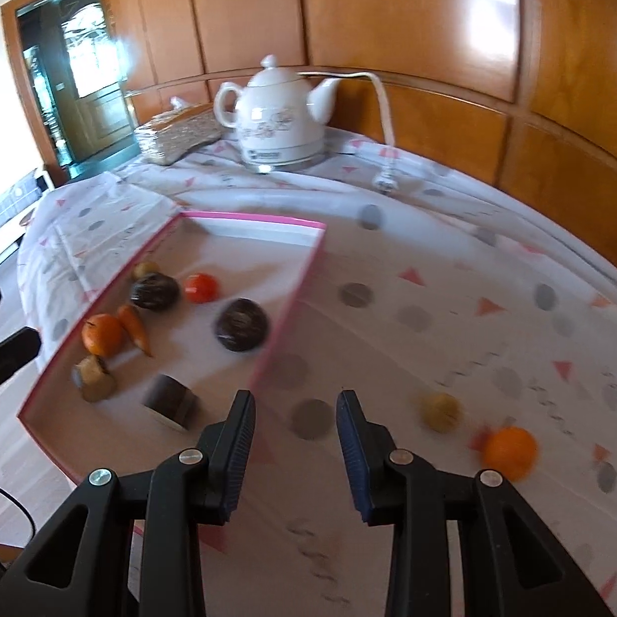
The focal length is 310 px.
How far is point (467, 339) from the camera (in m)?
0.236
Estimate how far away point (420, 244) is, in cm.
30.7
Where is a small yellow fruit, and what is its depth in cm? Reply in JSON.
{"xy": [441, 410], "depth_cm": 17.9}
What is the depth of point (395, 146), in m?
0.435
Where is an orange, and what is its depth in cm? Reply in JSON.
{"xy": [103, 334], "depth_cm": 22.4}
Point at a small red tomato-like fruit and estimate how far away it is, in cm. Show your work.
Position in the image: (200, 287)
Endpoints: (201, 272), (201, 303)
Span in the image = 303 - 272 = 31 px
True span ≈ 2.9 cm
Distance from the camera = focal length * true span / span in the image = 310 * 2.9 / 31 = 29.0 cm
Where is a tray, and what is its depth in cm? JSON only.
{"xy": [261, 258], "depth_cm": 31.0}
